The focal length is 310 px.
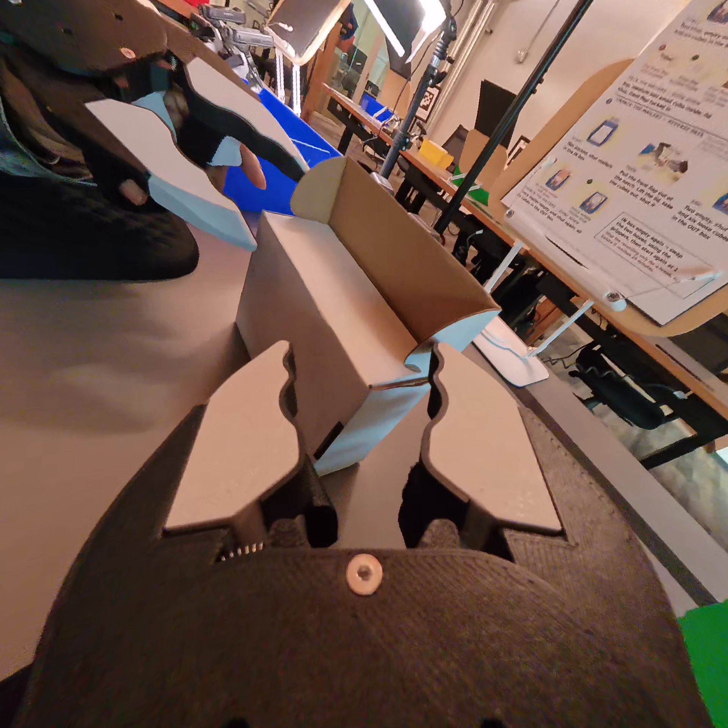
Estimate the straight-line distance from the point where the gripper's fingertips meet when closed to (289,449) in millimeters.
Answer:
77

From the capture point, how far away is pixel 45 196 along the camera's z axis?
23.7cm

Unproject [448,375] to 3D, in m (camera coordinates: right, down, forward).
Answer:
(0.029, 0.004, 0.105)

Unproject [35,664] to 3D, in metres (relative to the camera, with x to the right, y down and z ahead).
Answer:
(-0.103, 0.094, 0.096)

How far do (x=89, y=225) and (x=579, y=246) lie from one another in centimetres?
53.9

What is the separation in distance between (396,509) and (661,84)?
59.1 centimetres

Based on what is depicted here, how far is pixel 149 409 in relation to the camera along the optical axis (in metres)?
0.189

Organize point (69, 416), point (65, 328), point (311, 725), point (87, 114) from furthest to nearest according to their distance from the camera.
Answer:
point (65, 328) → point (69, 416) → point (87, 114) → point (311, 725)

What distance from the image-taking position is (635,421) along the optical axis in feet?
5.274

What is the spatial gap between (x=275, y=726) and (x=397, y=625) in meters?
0.018

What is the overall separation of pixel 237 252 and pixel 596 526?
1.223 feet

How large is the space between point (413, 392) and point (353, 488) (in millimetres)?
98

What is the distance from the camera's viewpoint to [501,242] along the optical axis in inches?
67.81

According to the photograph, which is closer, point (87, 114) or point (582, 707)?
point (582, 707)

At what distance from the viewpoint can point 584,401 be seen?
1.924 meters

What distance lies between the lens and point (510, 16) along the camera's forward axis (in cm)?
414.6

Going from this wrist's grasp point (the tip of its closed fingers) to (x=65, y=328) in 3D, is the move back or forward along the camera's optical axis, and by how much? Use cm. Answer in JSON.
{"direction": "forward", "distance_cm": 5.2}

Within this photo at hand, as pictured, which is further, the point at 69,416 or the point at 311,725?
the point at 69,416

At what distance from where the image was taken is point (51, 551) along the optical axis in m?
0.132

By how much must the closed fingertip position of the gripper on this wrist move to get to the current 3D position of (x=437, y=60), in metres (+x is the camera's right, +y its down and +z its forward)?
(0.178, -0.721, 0.590)

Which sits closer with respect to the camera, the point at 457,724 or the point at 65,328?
the point at 457,724

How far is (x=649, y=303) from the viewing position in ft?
1.201

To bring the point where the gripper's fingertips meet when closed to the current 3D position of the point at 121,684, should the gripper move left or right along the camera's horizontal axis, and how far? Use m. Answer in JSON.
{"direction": "left", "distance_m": 0.031}

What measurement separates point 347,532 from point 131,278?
255mm

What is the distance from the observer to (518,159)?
0.479 metres

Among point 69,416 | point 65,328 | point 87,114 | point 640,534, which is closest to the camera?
point 87,114

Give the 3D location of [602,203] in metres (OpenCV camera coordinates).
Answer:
(0.317, -0.213, 0.406)
